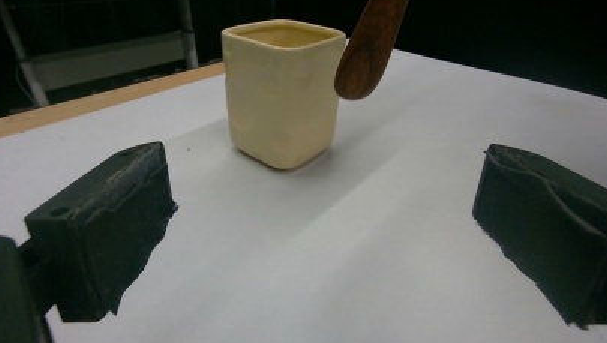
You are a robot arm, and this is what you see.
In this photo, of point (319,114) and point (135,300), the one closer to the camera is point (135,300).
Looking through the camera, the cup at (282,92) is about 245 mm away.
The estimated depth of point (444,86) from the camera is 496 mm.
The distance between the lens and point (591,108) is 449 mm.
The depth of point (173,172) is 284 mm.
The scene depth at point (111,6) is 1381 mm.
In camera coordinates, point (562,276) has a depth of 66 mm.
